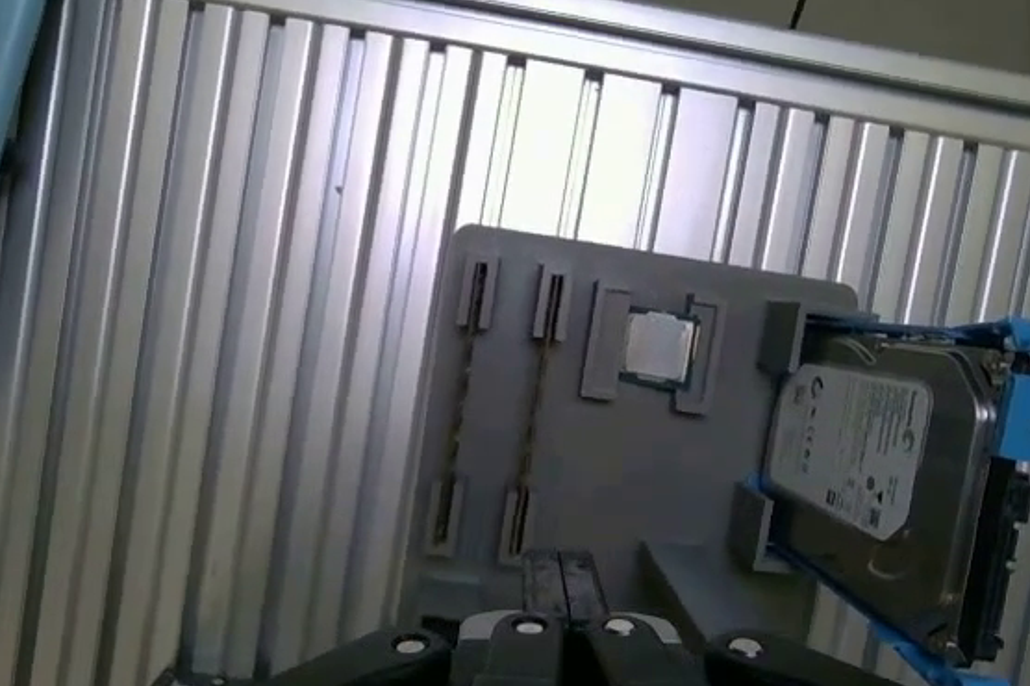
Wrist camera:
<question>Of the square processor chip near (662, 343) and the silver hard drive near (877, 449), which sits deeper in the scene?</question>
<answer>square processor chip</answer>
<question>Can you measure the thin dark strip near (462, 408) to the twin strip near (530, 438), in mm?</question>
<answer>37</answer>
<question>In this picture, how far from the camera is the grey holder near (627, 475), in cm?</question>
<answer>36.7</answer>
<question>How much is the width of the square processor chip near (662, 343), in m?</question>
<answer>0.031</answer>
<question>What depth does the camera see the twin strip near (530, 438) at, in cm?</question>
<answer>36.1</answer>
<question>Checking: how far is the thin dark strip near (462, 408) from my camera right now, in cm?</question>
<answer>36.1</answer>
